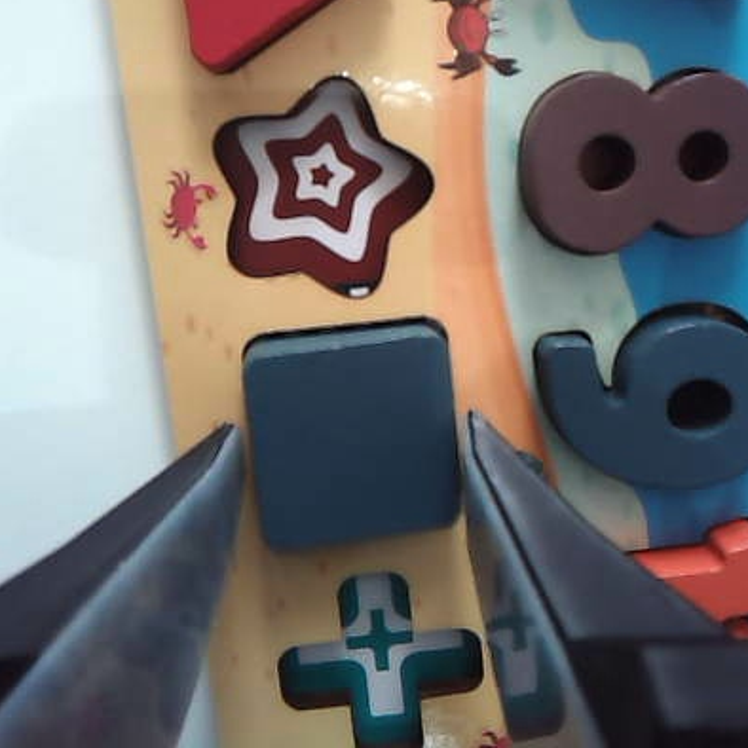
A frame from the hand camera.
- required jaw opening for the cube @ (x=352, y=433): 0.030 m
- the cube @ (x=352, y=433) depth (from camera): 0.127 m
